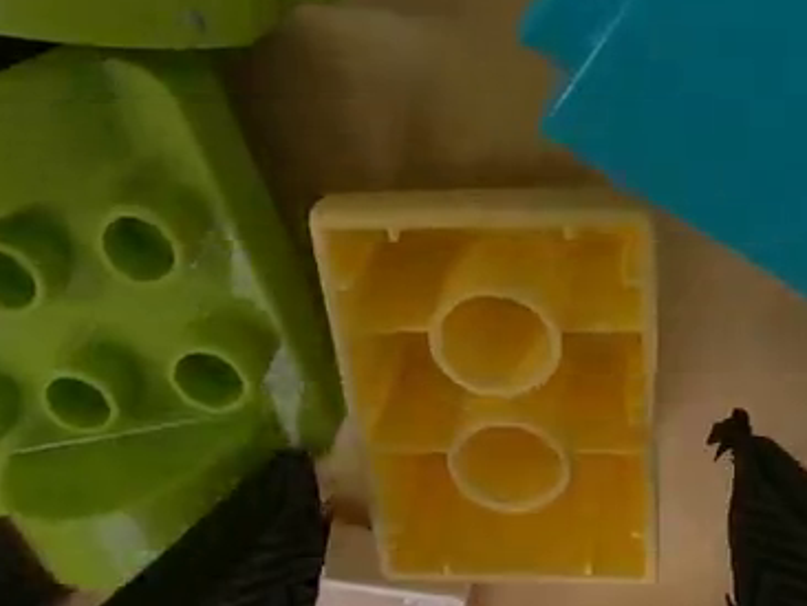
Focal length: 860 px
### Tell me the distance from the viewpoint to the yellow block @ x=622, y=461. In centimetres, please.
about 9.5 centimetres

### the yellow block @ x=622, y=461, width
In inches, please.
about 1.2 inches

